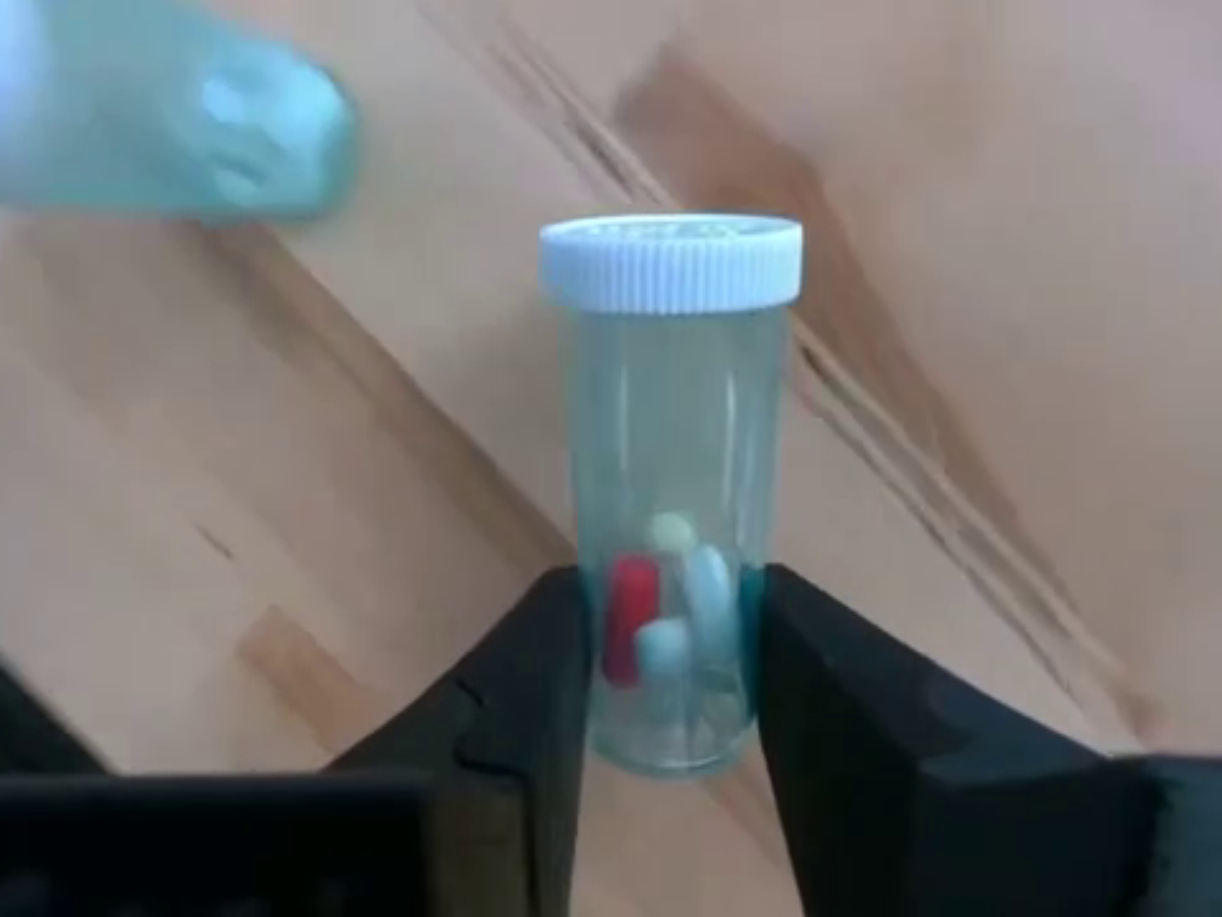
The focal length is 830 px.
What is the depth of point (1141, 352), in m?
0.098
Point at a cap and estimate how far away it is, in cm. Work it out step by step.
Pixel: (670, 263)
Opposite edges: (540, 264), (800, 264)
Apparent size = 800 − 540 = 260 px
Actual size ≈ 2.7 cm
Distance = focal length × actual size ÷ apparent size = 830 × 2.7 ÷ 260 = 8.6 cm
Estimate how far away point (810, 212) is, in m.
0.101
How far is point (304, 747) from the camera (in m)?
0.137
